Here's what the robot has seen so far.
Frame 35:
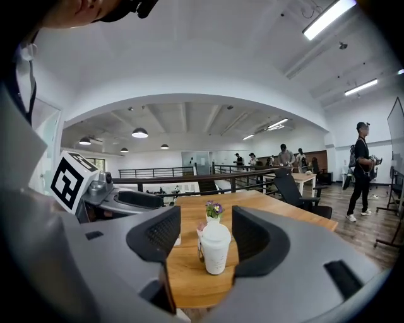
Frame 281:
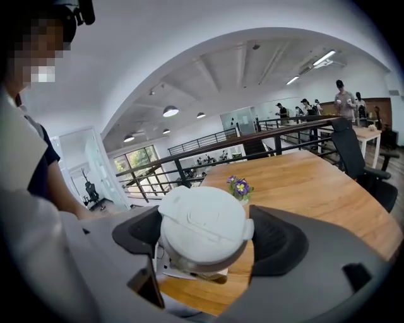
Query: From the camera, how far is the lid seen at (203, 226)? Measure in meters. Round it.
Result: 0.07 m
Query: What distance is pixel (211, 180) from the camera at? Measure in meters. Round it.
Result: 0.74 m
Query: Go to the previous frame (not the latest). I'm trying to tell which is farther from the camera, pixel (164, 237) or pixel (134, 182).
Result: pixel (134, 182)
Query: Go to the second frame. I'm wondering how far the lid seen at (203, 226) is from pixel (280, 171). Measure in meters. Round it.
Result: 0.71 m
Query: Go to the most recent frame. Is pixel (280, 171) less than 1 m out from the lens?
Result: yes
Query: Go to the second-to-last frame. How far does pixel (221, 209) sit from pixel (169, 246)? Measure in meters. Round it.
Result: 0.50 m
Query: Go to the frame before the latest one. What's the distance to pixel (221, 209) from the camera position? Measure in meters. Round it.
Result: 0.50 m
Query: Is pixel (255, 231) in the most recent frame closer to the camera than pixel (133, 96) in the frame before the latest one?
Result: yes
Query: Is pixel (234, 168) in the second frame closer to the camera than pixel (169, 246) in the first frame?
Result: no
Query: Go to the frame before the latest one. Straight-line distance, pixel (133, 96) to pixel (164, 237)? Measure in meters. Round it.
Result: 1.63 m
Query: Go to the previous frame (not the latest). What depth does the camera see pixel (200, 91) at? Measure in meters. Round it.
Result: 1.18 m
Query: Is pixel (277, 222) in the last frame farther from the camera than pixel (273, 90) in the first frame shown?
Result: no
